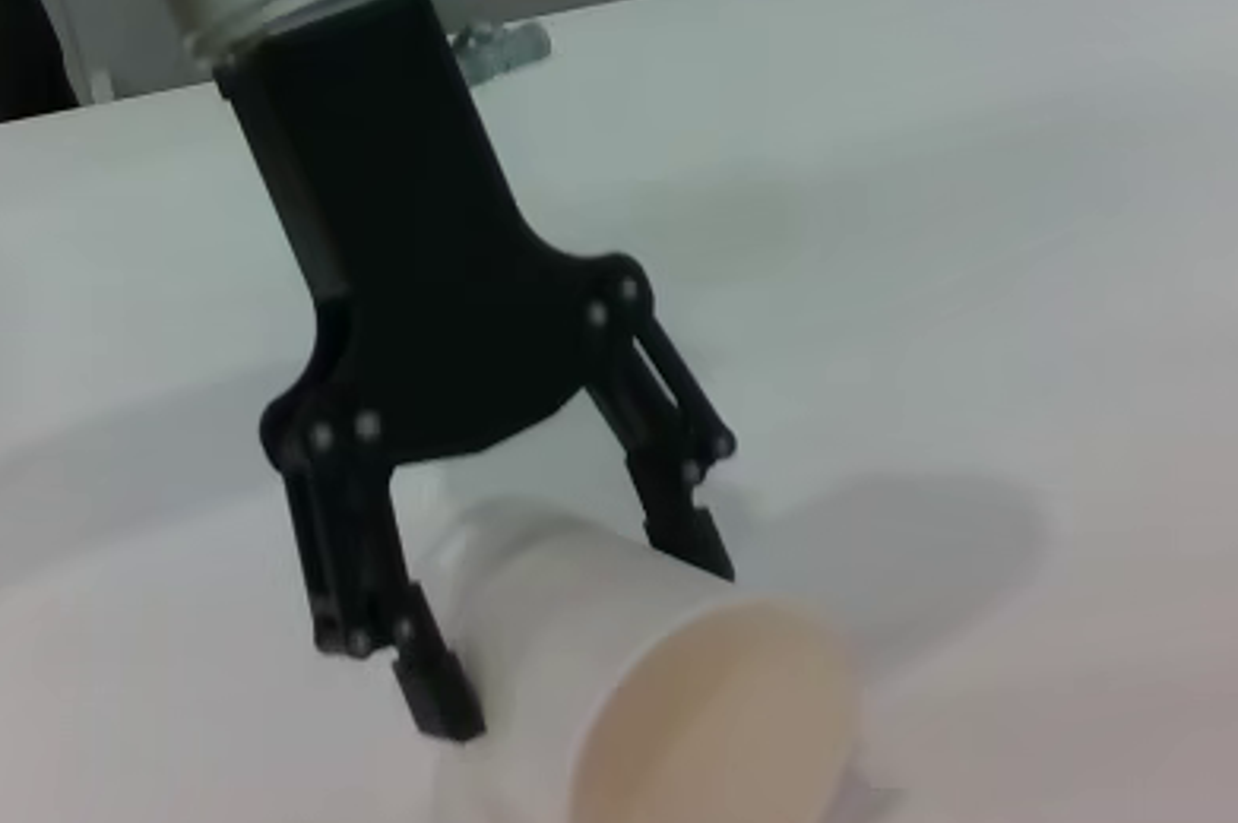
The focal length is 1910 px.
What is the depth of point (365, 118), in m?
0.36
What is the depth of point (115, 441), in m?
0.58
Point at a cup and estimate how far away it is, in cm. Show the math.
Pixel: (672, 713)
Endpoints: (479, 694), (856, 694)
Apparent size = 856 − 479 = 377 px
Physical size ≈ 7.3 cm
Distance = focal length × physical size / apparent size = 1910 × 7.3 / 377 = 37.0 cm
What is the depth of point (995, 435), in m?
0.54
